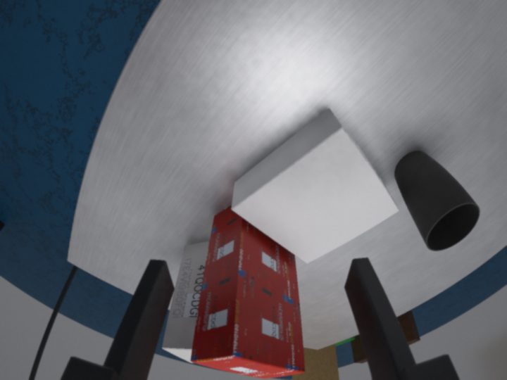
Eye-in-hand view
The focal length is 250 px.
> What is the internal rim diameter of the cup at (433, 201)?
5.1 cm
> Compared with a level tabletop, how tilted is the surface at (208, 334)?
90°
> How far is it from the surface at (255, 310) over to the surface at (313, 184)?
10.0 cm
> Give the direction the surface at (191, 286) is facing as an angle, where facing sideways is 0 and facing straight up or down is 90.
0°
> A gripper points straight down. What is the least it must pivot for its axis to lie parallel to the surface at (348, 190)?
90°
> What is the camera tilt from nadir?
38°
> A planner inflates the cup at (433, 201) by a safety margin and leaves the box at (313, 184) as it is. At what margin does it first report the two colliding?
0.7 cm
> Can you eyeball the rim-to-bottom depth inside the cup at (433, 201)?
7.9 cm
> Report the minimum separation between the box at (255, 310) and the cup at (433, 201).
12.0 cm
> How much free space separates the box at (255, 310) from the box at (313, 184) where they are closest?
0.5 cm
